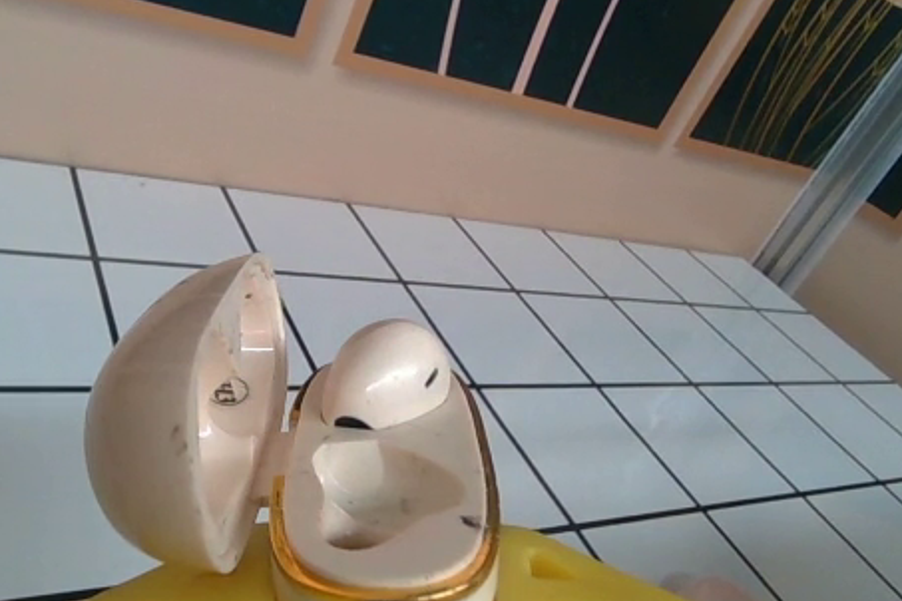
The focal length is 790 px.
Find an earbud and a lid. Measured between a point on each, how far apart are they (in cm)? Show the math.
Earbud: pixel (389, 379), depth ≈ 8.7 cm
Lid: pixel (186, 408), depth ≈ 7.4 cm
Gap in the image plane ≈ 2.0 cm
Depth gap = 8.7 - 7.4 = 1.3 cm
Distance = sqrt(gap in the image plane^2 + depth gap^2) = sqrt(2.0^2 + 1.3^2) = 2.4 cm
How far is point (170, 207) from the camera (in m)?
0.493
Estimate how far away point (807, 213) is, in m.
0.828
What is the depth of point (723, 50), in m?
0.654
